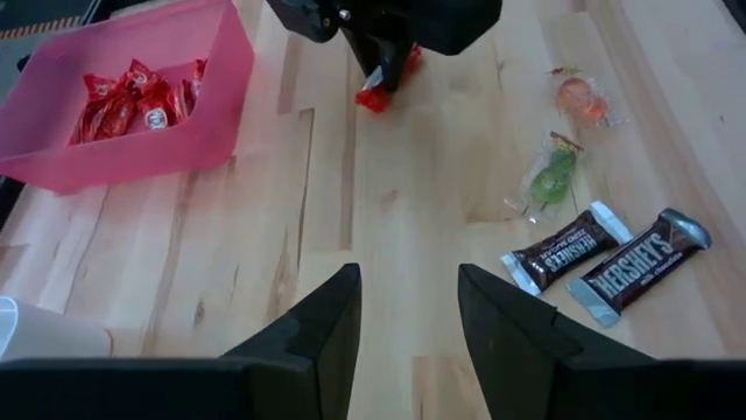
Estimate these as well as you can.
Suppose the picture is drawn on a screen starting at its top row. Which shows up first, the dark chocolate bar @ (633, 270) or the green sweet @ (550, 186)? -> the green sweet
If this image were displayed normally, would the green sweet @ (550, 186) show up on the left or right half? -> right
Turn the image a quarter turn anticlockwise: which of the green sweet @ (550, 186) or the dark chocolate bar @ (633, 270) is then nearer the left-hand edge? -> the green sweet
